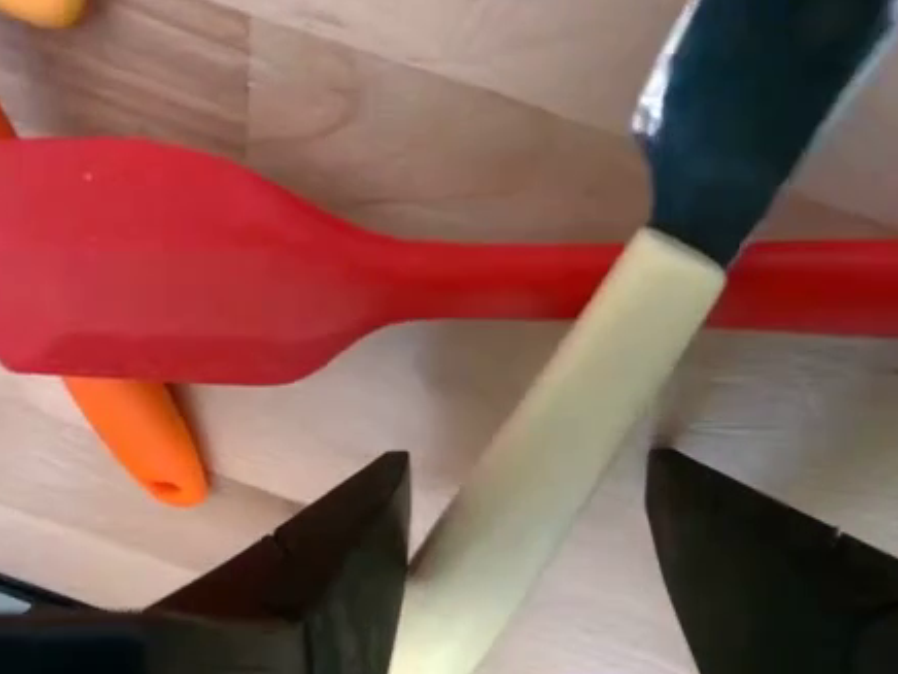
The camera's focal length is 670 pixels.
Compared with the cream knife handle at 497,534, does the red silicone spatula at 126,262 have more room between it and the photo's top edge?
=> no
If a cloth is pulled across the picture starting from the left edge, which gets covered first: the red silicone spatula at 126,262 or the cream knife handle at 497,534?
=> the red silicone spatula
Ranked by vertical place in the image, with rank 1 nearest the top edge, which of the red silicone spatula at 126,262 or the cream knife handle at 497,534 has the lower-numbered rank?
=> the red silicone spatula
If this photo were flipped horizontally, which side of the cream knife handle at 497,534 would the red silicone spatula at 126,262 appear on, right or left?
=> right
